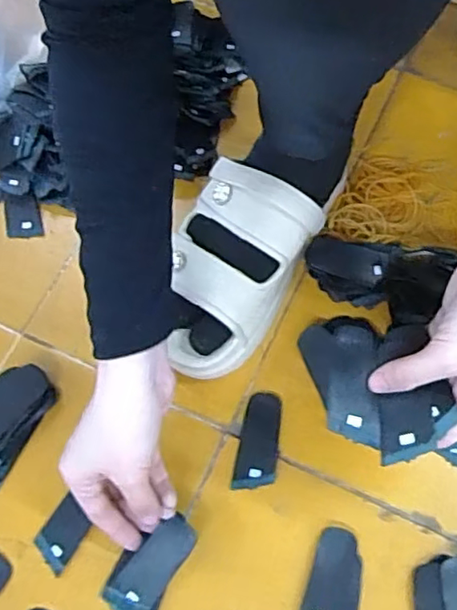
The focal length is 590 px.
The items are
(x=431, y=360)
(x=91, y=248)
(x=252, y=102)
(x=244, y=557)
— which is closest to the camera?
(x=431, y=360)

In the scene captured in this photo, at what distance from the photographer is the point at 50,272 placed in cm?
55.6

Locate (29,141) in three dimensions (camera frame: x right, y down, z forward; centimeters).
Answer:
(-17.6, -14.7, 54.0)

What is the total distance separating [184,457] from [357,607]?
0.543 ft

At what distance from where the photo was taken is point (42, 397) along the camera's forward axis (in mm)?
503

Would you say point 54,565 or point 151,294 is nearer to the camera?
point 151,294

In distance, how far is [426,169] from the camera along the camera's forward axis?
532 mm

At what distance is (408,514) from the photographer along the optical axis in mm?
452

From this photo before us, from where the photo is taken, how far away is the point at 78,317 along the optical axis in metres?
0.54

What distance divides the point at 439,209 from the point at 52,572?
0.43m

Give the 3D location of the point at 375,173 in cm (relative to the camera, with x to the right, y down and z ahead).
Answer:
(13.7, -12.2, 53.0)

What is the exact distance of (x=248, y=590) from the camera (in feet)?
1.46

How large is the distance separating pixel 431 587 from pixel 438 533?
0.125 ft

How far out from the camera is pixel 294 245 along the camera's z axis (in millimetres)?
458

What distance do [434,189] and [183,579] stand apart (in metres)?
0.38

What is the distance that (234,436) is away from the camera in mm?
487

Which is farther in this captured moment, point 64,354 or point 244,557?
point 64,354

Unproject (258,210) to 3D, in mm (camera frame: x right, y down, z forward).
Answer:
(23, -72, 445)

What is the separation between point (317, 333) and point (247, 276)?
8.7 centimetres

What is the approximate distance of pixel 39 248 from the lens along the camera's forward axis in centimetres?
56.5

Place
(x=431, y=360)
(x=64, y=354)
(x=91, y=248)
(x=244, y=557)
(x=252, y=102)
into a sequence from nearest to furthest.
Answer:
1. (x=431, y=360)
2. (x=91, y=248)
3. (x=244, y=557)
4. (x=64, y=354)
5. (x=252, y=102)

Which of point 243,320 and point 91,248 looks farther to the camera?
point 243,320

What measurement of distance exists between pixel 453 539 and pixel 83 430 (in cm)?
28.0
